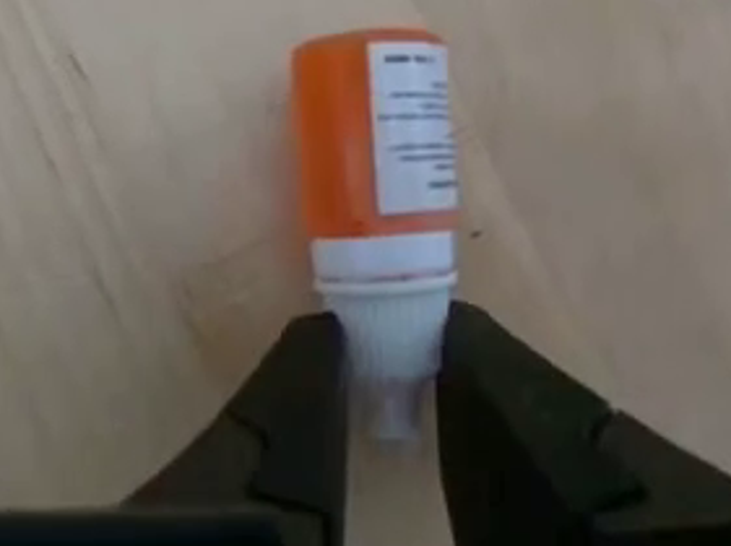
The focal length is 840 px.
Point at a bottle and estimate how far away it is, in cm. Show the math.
Position in the image: (368, 74)
Edge pixels: (364, 29), (399, 441)
Size in the image = sqrt((399 - 364)^2 + (441 - 29)^2) = 413 px
Actual size: about 4.7 cm
Depth = focal length * actual size / size in the image = 840 * 4.7 / 413 = 9.6 cm
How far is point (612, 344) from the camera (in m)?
0.111
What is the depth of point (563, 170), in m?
0.114
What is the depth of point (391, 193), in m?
0.089
